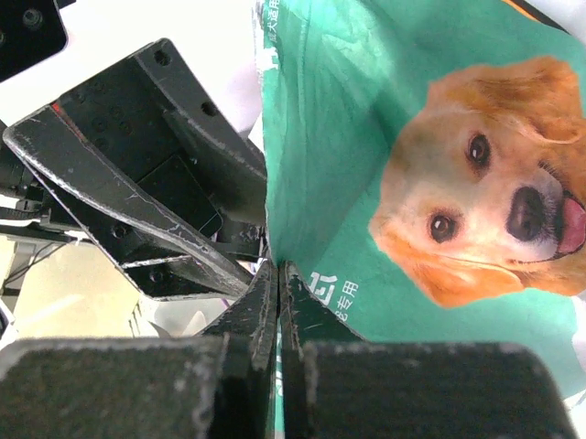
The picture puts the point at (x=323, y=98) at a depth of fifteen centimetres.
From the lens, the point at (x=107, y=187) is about sixteen centimetres away.
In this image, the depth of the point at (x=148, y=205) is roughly sixteen centimetres.
